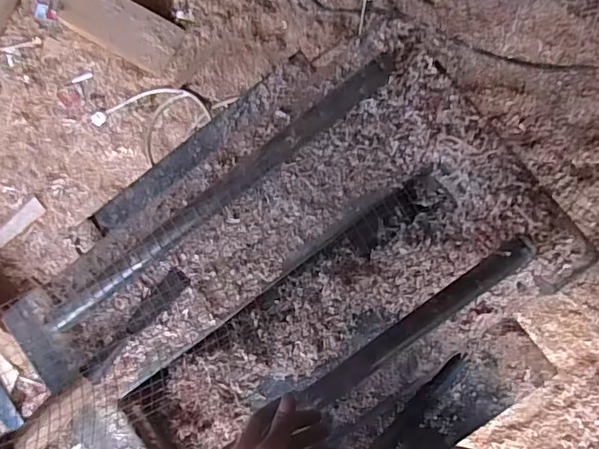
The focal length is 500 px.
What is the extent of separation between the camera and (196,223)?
623mm

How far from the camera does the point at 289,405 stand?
0.455m

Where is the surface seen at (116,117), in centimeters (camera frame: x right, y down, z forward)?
(-55.7, -31.4, 159.5)

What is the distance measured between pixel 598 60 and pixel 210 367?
119.2 centimetres

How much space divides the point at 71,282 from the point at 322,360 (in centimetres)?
35.4

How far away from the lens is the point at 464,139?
617 mm

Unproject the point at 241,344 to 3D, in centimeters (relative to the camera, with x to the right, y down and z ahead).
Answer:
(-7.9, 16.6, 66.8)

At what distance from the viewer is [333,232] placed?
0.636 metres

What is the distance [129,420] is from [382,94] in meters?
0.522

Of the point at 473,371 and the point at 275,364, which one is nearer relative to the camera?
the point at 275,364

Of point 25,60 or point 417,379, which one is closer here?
point 417,379

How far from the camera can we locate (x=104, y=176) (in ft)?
5.207

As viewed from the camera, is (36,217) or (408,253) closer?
(408,253)

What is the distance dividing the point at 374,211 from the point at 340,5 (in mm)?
1005

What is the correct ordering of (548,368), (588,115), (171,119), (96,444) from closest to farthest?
1. (96,444)
2. (548,368)
3. (588,115)
4. (171,119)

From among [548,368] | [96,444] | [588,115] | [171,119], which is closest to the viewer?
[96,444]

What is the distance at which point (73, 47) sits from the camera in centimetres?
167.1

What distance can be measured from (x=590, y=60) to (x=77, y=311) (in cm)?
128.3

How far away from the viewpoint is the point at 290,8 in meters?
1.517

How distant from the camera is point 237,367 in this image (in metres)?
0.662

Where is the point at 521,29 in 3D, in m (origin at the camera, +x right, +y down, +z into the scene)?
(0.542, -0.465, 1.306)

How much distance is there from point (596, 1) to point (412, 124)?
3.031ft

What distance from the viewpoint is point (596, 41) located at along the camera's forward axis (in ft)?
4.155
